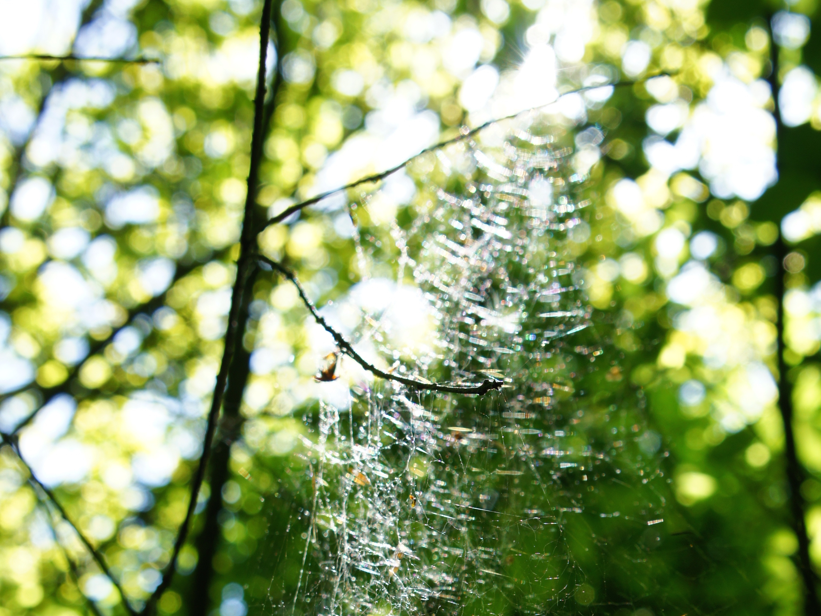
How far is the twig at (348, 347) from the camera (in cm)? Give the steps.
Edge pixels: (257, 258), (502, 386)
Physical size ≈ 10.6 cm
Apparent size = √((502 − 257)² + (386 − 258)²) = 276 px
Focal length ≈ 1640 px
Distance = focal length × physical size / apparent size = 1640 × 10.6 / 276 = 63.0 cm
